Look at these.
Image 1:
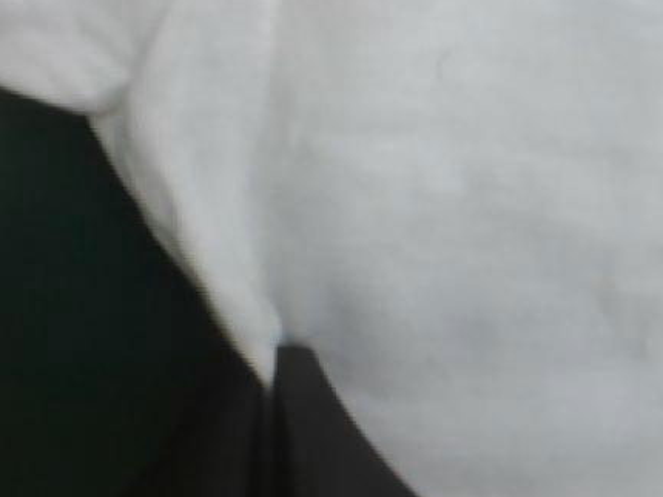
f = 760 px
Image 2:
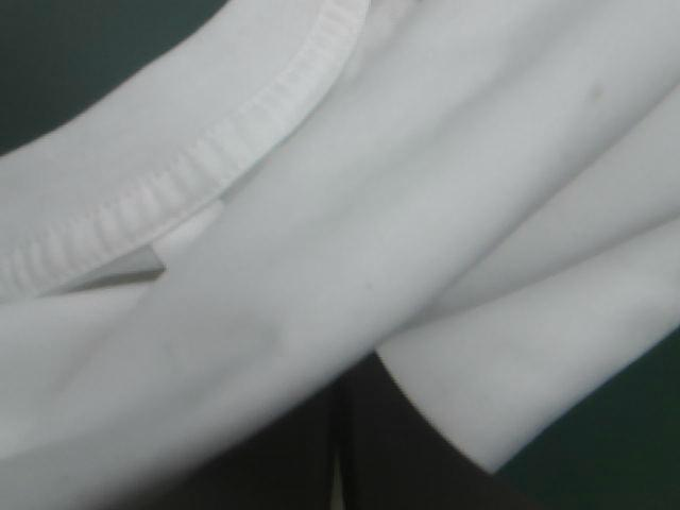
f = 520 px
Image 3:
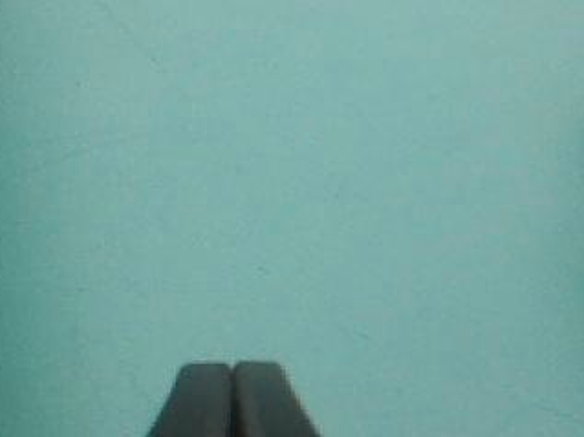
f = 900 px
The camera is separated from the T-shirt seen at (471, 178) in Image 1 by 12.0cm.
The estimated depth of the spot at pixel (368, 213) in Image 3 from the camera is 38.6cm.
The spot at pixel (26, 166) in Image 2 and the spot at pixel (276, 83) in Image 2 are 5.4cm apart.
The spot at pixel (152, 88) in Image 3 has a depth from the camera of 38.5cm.
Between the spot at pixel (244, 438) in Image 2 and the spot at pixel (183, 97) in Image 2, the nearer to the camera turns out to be the spot at pixel (244, 438) in Image 2.
